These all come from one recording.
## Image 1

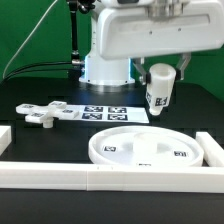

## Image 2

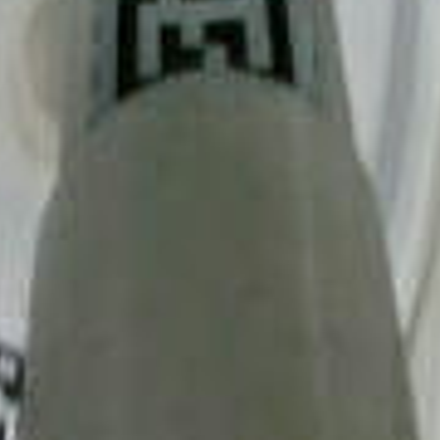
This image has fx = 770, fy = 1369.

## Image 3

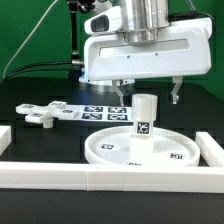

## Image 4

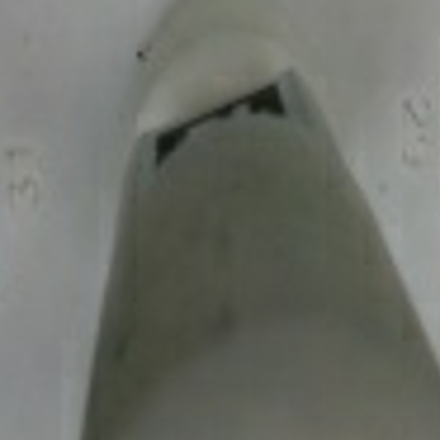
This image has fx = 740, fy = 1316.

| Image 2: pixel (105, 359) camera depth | 75 millimetres |
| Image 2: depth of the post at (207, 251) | 77 millimetres |
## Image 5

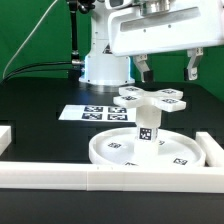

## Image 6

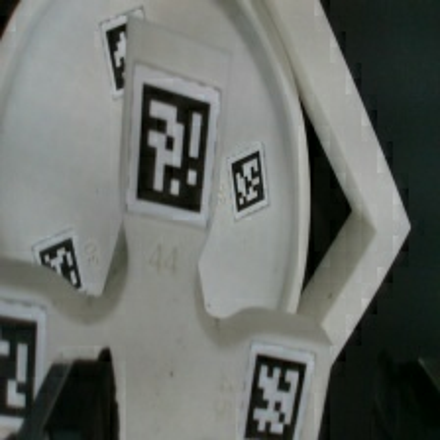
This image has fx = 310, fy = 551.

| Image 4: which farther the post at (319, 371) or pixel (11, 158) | Pixel (11, 158) |
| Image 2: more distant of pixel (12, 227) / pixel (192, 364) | Pixel (12, 227) |
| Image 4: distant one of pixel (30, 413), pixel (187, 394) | Pixel (30, 413) |
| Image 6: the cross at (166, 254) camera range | 98 millimetres |
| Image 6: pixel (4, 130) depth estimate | 178 millimetres |
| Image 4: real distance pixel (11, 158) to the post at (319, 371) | 112 millimetres |
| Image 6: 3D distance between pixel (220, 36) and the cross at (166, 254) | 121 millimetres |
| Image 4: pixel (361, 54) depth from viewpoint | 160 millimetres |
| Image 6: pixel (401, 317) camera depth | 264 millimetres |
